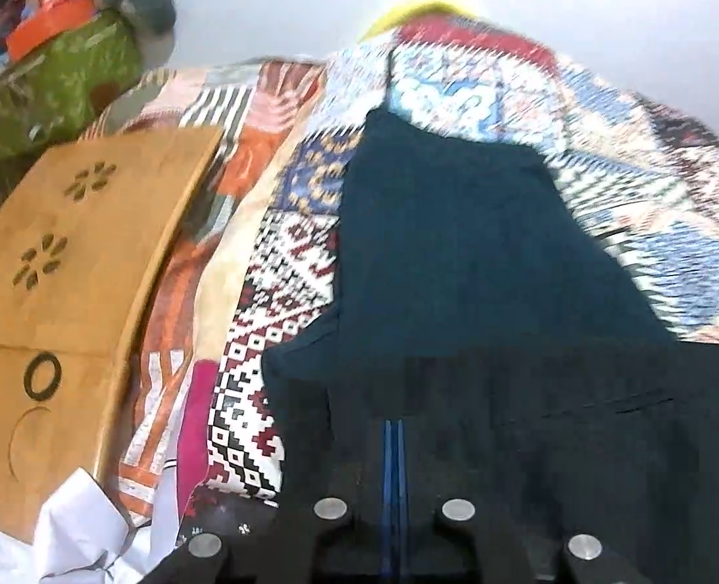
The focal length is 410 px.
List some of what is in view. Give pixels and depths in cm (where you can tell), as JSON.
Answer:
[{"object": "wooden lap desk", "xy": [46, 306]}, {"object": "green bag", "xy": [46, 82]}, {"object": "patchwork bedspread", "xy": [691, 214], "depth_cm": 29.5}]

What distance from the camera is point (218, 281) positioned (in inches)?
11.15

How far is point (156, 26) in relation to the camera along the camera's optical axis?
3.242ft

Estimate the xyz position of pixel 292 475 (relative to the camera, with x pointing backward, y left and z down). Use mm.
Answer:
(-197, 37, 96)

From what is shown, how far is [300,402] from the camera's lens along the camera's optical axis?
8.24 inches

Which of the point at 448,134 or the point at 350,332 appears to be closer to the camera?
the point at 350,332

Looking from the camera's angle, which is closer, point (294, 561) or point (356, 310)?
point (294, 561)

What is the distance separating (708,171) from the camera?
15.03 inches

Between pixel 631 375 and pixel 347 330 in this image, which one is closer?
pixel 631 375

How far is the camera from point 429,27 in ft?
1.614

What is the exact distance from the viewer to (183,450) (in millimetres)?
195

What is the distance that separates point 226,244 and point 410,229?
150mm

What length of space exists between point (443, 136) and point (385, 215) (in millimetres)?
133

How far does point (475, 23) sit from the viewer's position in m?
0.511

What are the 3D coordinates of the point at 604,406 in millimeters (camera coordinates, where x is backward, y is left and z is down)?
(-159, -114, 52)

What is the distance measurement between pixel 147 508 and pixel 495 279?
30.8 centimetres

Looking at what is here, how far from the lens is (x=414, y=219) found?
298 mm

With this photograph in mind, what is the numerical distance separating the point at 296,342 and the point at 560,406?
14.9 cm
